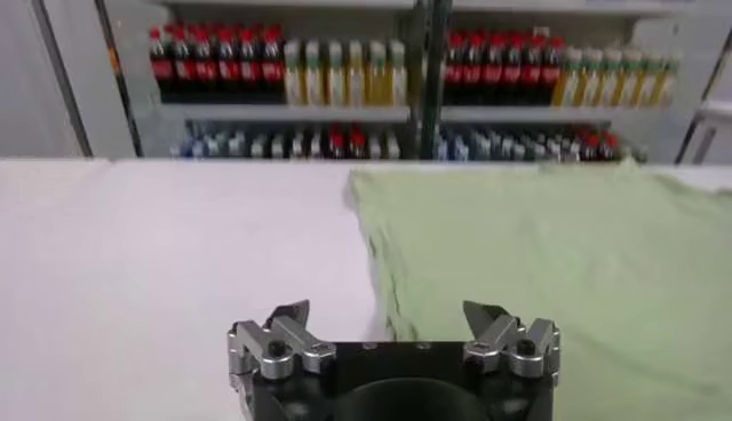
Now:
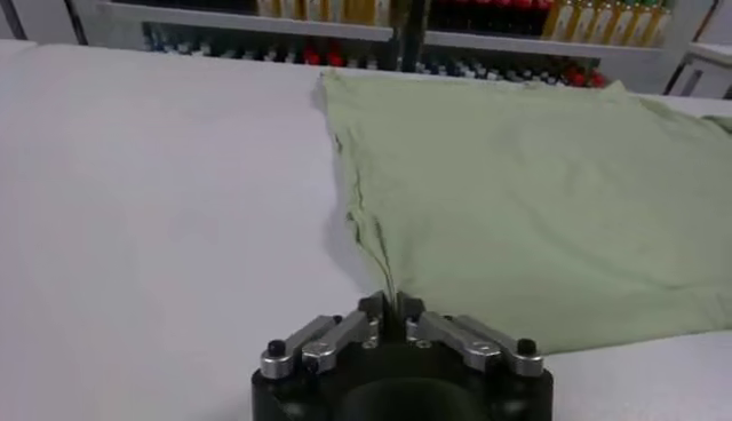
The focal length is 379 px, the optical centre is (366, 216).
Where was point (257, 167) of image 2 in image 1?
[302, 274]
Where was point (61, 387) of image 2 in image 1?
out of view
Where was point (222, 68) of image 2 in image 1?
[263, 172]
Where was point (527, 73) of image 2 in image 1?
[541, 138]
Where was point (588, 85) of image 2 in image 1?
[602, 149]
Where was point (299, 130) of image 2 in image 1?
[335, 233]
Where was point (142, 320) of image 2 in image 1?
out of view
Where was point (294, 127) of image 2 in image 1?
[330, 230]
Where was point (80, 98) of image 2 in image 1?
[147, 214]
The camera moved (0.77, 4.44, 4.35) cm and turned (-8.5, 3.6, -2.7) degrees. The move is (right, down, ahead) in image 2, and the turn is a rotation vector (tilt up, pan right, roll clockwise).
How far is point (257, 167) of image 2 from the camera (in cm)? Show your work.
In image 1: (302, 274)
Lens distortion: small
Corrected for the turn = (302, 274) rotated by (8.5, -3.6, 2.7) degrees = (277, 214)
Parallax in y = 214 - 167 = 47 px
Pixels from centre = 214 - 216 = -2 px
Depth = (focal length * move down - pixels from centre * move ahead) / parallax = (379 * 4.44 - (-2) * 4.35) / 47 = (1682.76 - (-8.7)) / 47 = 1691.46 / 47 = 36.0 cm
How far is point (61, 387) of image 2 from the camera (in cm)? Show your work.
In image 1: out of view, so can't triangulate
Estimated depth ~ 18.9 cm
